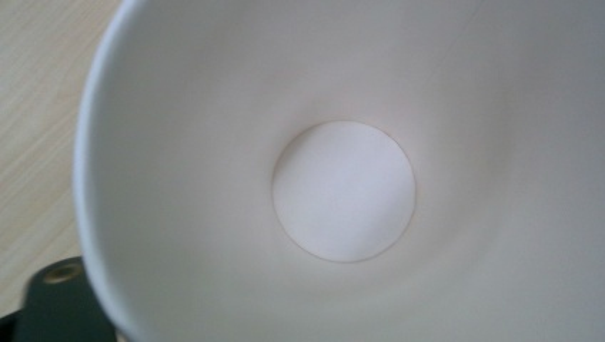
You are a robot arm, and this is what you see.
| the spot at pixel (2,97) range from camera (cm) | 15.7 |
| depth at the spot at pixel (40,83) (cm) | 15.6 |
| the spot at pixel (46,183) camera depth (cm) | 14.7 |
